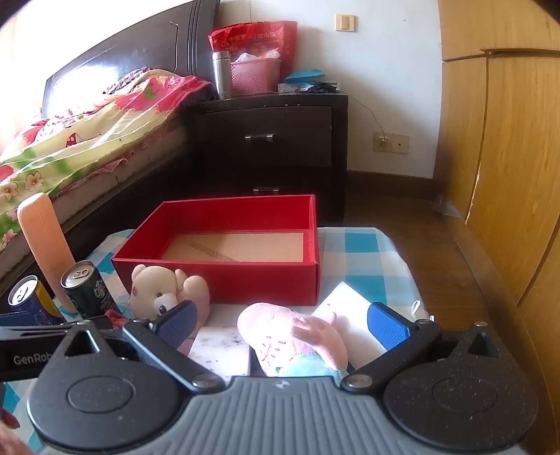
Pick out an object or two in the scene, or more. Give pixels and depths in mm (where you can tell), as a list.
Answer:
- pink plush toy (290, 336)
- wooden wardrobe (507, 157)
- cream teddy bear (157, 287): 275 mm
- open red box (224, 276): 298 mm

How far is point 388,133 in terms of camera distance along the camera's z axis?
1.034 metres

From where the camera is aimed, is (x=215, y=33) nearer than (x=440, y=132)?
Yes

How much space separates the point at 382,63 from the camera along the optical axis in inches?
33.92

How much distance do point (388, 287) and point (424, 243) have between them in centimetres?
64.1

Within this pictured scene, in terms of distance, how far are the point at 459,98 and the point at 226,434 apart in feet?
3.569

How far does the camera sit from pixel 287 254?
0.407m

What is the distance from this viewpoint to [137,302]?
0.872ft

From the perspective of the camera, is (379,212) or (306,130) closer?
(306,130)

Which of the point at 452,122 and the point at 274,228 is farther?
the point at 452,122

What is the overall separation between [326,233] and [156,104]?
66.7 cm

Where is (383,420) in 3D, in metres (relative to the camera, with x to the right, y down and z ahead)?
(0.022, 0.038, 0.043)

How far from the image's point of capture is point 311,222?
359mm

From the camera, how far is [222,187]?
908 mm

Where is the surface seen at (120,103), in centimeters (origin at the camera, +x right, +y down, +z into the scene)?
(-56.4, -48.6, 68.3)

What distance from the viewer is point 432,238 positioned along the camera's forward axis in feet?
2.855

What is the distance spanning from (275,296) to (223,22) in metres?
1.222

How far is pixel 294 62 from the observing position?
93.5 centimetres
